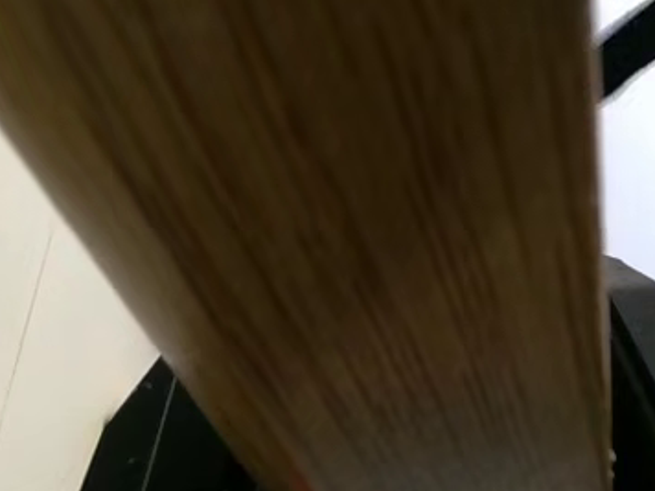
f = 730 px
What distance is there between pixel (x=241, y=118) and pixel (x=160, y=471)?
[A] 13 mm
[B] 35 mm
[C] 21 mm
[D] 8 mm
[B] 35 mm
What distance is there between pixel (x=159, y=379) and pixel (x=149, y=416), in millimetres? Roughly is fine.
5 mm
What distance is there between pixel (x=17, y=79) and pixel (x=157, y=405)?
[A] 23 mm
[B] 38 mm
[B] 38 mm
